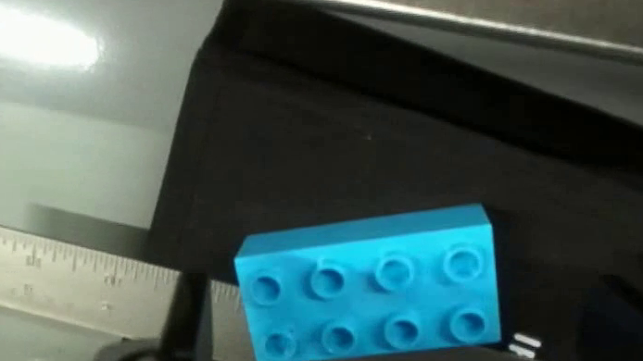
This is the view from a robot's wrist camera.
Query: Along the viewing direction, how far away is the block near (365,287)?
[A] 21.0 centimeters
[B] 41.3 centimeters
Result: [A] 21.0 centimeters
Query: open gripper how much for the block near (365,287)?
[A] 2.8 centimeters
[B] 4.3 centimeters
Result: [B] 4.3 centimeters
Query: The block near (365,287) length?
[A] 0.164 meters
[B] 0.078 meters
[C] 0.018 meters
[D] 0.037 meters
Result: [B] 0.078 meters
